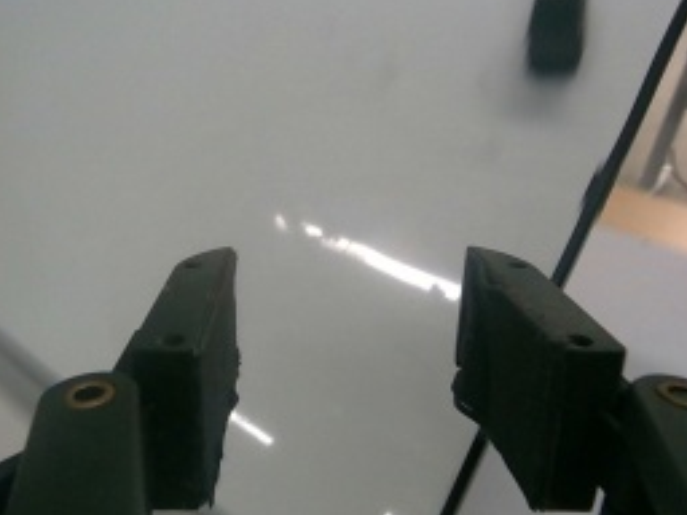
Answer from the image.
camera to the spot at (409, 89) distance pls About 212 mm.
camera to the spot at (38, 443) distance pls About 59 mm.
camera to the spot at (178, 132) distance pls About 245 mm.
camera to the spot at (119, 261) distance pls About 234 mm.
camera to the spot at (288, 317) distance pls About 201 mm.
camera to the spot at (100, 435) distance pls About 60 mm.
